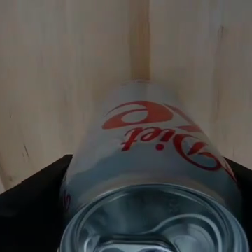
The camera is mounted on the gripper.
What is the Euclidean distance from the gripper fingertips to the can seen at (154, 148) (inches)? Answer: It measures 1.8 inches.
